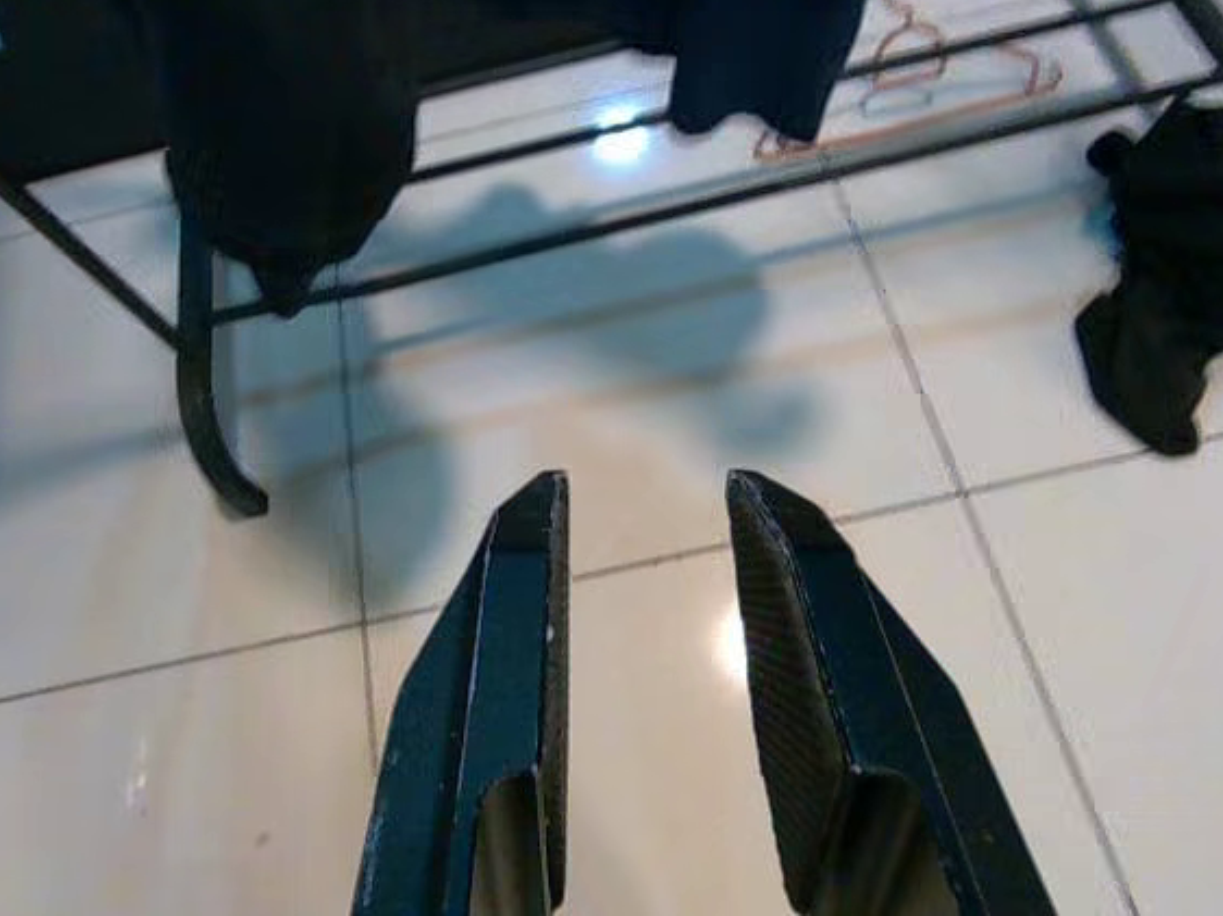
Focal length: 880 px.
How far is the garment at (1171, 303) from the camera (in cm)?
81.4
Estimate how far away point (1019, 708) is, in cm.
73.2
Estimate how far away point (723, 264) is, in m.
0.94
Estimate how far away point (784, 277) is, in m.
0.92
